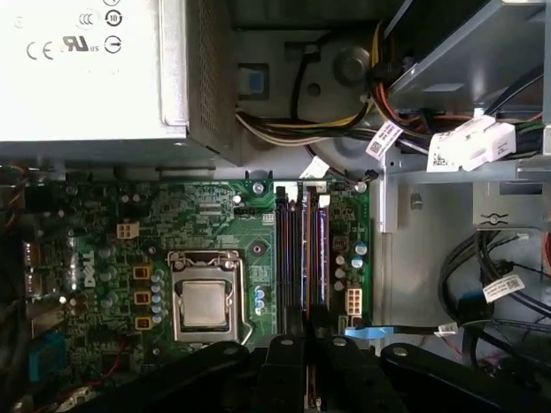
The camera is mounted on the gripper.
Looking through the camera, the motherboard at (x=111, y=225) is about 24.9 cm away.
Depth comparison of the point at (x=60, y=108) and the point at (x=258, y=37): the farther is the point at (x=258, y=37).
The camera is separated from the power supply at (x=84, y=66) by 10.3 cm.
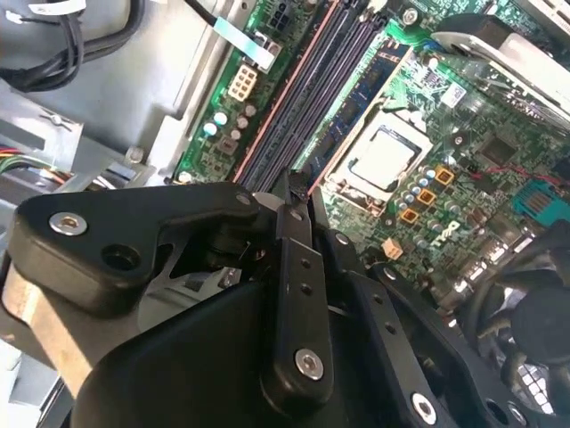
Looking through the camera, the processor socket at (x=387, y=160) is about 23.9 cm away.
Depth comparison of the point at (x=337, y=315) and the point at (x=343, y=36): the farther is the point at (x=343, y=36).
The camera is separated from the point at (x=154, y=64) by 22.8 cm.
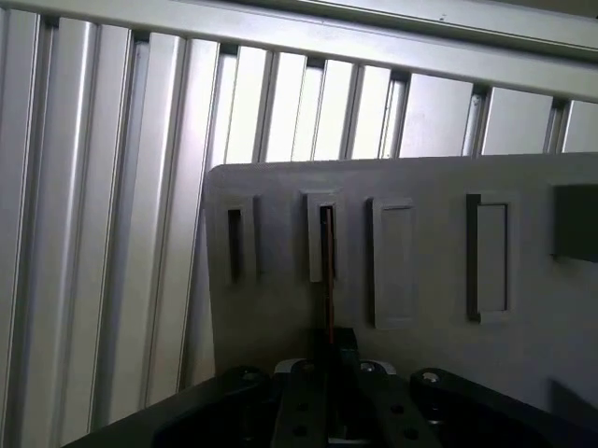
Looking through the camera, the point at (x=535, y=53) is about 17.6 cm away.
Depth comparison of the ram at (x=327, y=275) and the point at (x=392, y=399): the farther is the ram at (x=327, y=275).
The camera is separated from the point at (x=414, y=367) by 17.2 cm.
